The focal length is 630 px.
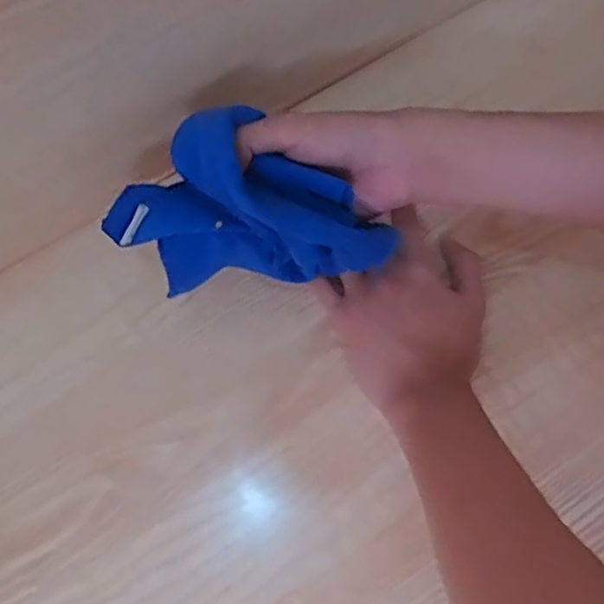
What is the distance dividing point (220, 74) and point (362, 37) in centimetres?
11.4

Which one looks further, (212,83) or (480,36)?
(480,36)

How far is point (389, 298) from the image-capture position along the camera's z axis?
0.408 m

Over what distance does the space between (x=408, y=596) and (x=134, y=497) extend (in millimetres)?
182

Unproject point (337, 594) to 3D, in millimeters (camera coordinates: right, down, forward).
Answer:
(22, 181, 389)

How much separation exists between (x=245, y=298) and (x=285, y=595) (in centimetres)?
19.1

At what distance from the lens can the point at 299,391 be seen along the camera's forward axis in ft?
1.397

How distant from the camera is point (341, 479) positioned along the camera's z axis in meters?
0.412

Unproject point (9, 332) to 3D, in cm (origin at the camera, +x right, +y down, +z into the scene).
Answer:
(-19.9, 2.1, 42.9)

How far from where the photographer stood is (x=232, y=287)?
0.432 metres

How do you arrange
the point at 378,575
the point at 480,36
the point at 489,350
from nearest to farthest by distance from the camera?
the point at 378,575, the point at 489,350, the point at 480,36

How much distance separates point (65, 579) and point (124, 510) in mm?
52

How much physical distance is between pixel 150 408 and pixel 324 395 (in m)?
0.116

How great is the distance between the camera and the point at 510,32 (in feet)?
1.638

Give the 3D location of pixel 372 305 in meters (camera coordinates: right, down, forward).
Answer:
(0.046, 0.003, 0.408)

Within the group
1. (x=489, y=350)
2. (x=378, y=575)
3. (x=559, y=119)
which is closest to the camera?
(x=559, y=119)

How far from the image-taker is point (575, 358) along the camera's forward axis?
436 mm

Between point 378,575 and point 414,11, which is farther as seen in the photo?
point 414,11

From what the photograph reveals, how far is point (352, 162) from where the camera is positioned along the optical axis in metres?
0.360

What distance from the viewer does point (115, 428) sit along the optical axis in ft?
1.354

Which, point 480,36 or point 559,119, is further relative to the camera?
point 480,36

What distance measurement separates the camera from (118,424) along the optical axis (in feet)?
1.356

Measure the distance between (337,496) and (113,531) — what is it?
14.4cm
